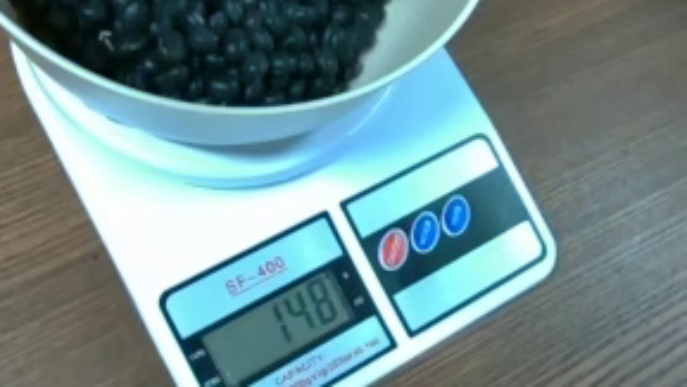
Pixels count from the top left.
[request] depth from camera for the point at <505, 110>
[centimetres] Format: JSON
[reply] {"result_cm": 33.6}
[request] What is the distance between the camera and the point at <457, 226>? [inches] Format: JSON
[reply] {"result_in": 11.5}
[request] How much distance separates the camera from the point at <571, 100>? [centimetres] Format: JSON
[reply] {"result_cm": 34.5}
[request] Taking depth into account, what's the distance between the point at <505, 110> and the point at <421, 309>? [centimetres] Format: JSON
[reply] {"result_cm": 10.4}
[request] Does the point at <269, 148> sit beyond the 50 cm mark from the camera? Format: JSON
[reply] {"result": false}
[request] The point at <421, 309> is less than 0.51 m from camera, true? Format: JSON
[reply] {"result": true}
